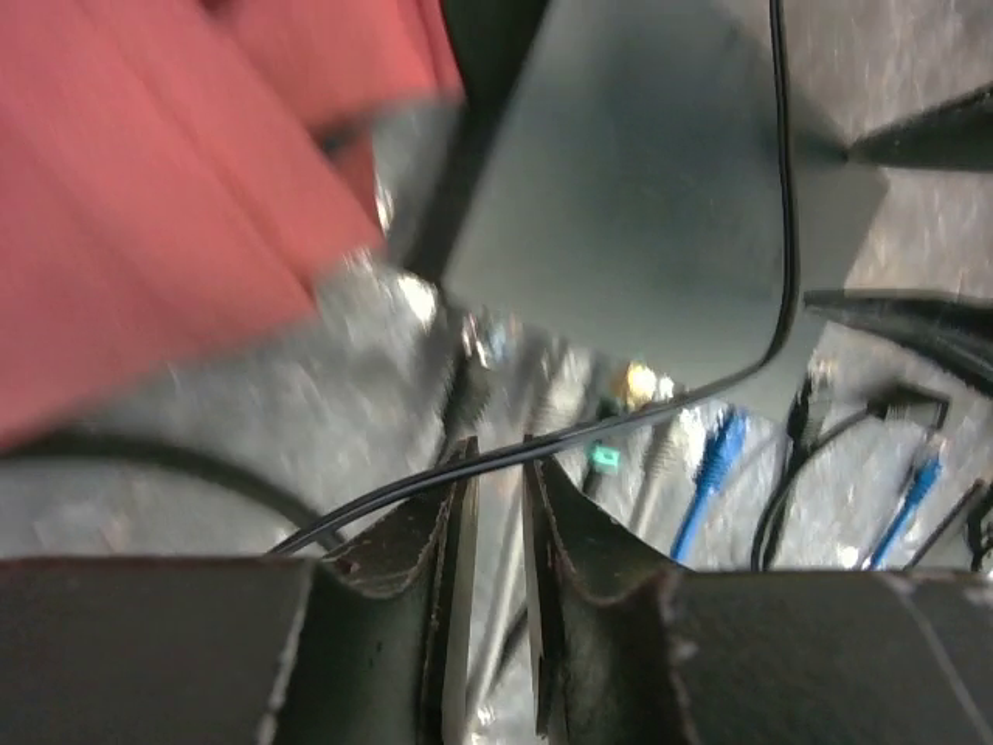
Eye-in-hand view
Can you see if the blue connector located at column 722, row 449 is left of the fingertips? Answer yes or no.

No.

What distance separates the red garment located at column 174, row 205 from the camera? A rough figure will do.

The red garment sits about 11 cm away.

Q: lateral offset of the red garment from the end effector's fingertips. A rough figure will do.

6 cm to the left, approximately.

Ignoring left-right and up-down, how far ahead of the fingers along the gripper's pointing direction is the blue connector located at column 722, row 449? A rough figure will do.

Still 5 cm.

